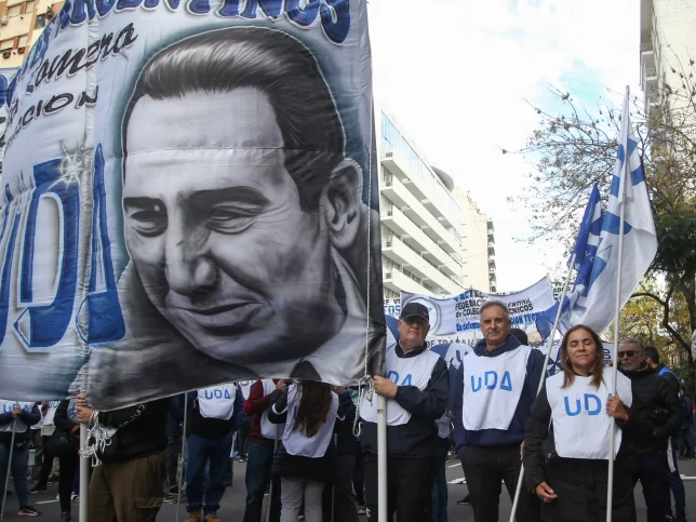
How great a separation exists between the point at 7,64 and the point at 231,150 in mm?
45469

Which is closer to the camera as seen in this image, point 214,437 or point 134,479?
point 134,479

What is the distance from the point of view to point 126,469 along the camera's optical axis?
4660 mm

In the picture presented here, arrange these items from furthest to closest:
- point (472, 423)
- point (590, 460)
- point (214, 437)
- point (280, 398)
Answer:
point (214, 437)
point (280, 398)
point (472, 423)
point (590, 460)

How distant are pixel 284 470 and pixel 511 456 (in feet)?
5.75

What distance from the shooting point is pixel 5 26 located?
1785 inches

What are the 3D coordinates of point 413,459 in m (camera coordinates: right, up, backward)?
(0.42, -1.27, -4.69)

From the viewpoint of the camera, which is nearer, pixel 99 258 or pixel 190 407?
pixel 99 258

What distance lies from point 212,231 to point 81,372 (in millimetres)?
1176

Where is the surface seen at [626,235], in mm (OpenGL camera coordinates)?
(1947, 181, -5139)

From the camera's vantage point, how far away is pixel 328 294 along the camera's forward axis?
13.6 ft

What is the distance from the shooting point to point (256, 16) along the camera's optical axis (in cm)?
449

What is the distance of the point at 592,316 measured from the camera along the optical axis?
205 inches

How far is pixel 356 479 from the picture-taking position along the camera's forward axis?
8476 mm

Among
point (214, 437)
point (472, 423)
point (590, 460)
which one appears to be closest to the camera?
point (590, 460)

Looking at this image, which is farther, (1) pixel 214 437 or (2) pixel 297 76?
(1) pixel 214 437

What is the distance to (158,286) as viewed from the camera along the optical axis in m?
4.30

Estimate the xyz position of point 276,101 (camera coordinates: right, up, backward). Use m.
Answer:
(-0.43, 0.95, -4.37)

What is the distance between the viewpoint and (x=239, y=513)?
28.6 feet

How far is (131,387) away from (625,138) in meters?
3.66

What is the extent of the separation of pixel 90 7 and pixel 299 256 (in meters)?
2.43

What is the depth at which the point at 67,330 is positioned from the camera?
4.57 meters

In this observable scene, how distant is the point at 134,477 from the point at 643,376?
3657mm
